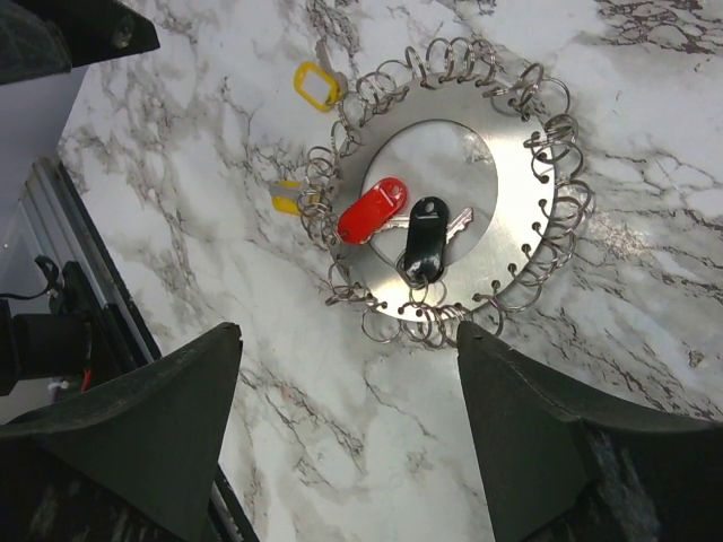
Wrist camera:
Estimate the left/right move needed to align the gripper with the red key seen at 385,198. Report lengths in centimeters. Roughly 1.9cm right for the red key seen at 385,198.
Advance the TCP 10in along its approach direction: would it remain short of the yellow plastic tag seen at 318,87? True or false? False
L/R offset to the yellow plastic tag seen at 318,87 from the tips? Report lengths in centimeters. From here, 2.4cm left.
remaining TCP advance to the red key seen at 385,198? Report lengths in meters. Around 0.119m forward.
